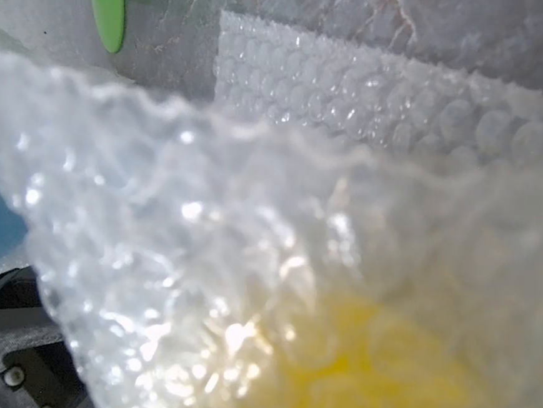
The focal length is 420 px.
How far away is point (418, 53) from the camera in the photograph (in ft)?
0.39

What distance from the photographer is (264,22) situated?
0.18 m

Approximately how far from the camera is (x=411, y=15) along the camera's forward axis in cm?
11.9

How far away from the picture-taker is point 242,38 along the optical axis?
197 mm

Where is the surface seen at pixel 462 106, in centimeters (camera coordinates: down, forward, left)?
(-2.4, 10.7, -5.0)

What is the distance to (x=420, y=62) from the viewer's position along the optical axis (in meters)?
0.12

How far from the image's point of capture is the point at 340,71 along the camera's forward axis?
14.6cm

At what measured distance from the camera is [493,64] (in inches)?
3.88

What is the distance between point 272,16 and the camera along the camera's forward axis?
0.18 meters

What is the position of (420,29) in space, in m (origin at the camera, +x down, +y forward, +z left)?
(-0.044, 0.117, -0.042)

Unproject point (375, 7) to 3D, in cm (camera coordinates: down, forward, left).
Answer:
(-5.4, 13.1, -3.2)

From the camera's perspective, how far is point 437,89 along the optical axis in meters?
0.11
